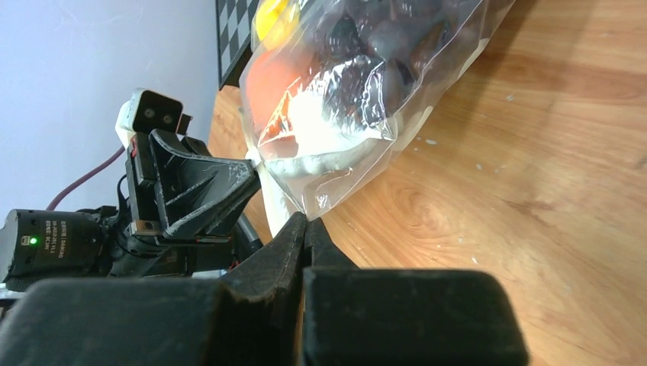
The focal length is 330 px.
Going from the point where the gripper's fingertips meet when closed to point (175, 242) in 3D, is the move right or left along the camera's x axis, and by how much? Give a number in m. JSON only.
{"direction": "left", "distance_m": 0.105}

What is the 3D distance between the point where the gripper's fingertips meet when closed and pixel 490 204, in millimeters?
107

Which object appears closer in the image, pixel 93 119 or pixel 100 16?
pixel 100 16

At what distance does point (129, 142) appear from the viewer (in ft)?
0.928

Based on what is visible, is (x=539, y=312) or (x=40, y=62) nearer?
(x=539, y=312)

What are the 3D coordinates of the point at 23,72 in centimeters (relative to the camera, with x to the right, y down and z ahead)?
(-47.9, -17.5, 52.4)

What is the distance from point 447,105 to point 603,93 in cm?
7.9

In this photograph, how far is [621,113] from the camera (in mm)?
137

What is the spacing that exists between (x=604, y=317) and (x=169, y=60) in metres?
0.689

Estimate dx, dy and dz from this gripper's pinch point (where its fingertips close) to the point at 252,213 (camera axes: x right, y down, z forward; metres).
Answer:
(-0.091, 0.028, 0.316)

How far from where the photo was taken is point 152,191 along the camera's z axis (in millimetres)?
263

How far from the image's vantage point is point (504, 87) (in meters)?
0.178

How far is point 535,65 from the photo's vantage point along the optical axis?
0.166 m

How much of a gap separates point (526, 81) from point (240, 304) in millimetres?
185

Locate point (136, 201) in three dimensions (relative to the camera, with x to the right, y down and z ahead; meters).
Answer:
(-0.140, 0.016, 0.249)

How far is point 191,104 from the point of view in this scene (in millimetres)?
668

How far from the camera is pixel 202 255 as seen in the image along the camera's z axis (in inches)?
17.60

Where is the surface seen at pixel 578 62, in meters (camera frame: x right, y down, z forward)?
(0.120, -0.055, 0.150)

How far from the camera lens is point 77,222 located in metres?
0.268

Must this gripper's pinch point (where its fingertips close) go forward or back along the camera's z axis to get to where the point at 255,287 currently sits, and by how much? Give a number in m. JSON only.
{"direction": "back", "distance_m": 0.081}

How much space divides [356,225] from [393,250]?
0.148ft

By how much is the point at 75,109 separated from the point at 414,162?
2.046ft

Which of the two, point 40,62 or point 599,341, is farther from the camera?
point 40,62

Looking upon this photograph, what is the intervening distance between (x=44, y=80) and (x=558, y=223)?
0.717 m

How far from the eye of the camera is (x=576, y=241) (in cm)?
14.8

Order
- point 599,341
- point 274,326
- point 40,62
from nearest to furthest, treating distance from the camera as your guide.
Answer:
1. point 274,326
2. point 599,341
3. point 40,62

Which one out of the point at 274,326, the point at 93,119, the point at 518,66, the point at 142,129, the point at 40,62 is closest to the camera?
the point at 274,326
